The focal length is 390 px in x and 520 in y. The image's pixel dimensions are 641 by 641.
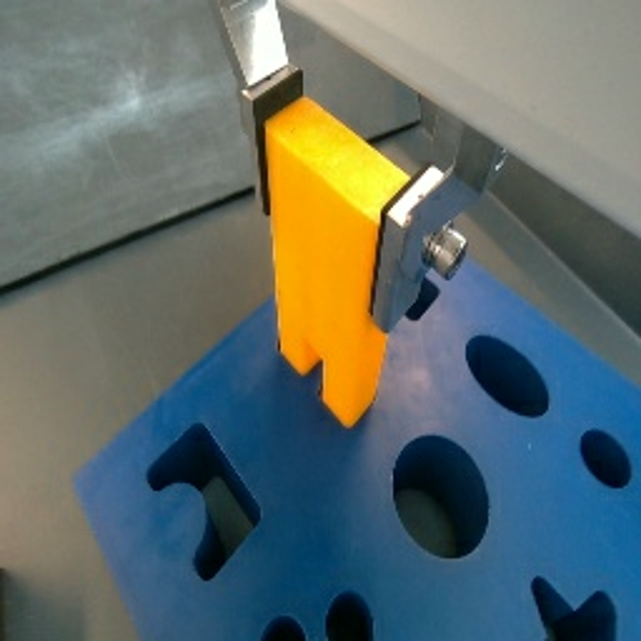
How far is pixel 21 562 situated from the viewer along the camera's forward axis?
0.207m

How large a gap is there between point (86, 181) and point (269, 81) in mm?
251

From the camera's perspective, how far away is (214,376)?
206 millimetres

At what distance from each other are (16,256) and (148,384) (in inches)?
5.66

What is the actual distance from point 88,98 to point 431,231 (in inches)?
12.52

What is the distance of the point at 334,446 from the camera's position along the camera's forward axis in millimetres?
187

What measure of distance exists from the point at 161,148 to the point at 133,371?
15.2 centimetres

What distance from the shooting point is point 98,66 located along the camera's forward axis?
31.8cm

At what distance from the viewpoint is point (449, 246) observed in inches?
4.39

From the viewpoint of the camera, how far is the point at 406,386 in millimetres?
203

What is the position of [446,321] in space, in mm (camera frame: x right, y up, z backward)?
(77, -1, -224)

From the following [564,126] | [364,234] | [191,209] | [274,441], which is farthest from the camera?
[191,209]

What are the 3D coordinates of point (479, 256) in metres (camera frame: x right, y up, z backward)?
(0.137, 0.040, -0.322)

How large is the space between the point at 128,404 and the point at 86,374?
3.9cm

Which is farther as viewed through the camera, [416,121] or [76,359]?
[416,121]

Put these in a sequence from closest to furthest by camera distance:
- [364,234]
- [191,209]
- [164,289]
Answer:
[364,234] → [164,289] → [191,209]

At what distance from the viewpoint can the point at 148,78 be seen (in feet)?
1.081

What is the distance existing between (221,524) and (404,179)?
0.169 m

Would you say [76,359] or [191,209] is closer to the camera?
[76,359]

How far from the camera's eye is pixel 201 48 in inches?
13.51

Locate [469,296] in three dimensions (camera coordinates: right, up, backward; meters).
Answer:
(0.094, 0.011, -0.234)

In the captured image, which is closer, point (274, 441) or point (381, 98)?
point (274, 441)

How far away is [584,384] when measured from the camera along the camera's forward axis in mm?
203
